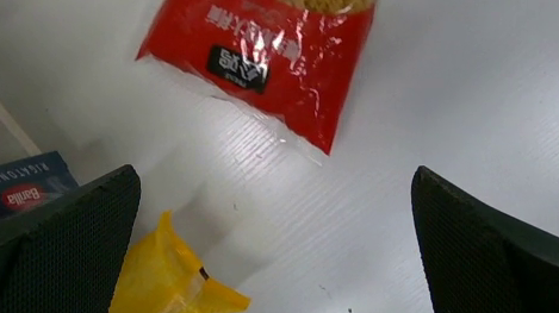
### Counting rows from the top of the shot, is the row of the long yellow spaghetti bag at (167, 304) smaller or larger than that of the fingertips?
The row number is larger for the long yellow spaghetti bag at (167, 304).

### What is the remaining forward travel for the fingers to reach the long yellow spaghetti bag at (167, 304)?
It's 2.2 cm.

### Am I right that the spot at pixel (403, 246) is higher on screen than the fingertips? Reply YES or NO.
NO.

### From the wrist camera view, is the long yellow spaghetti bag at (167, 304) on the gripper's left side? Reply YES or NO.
YES

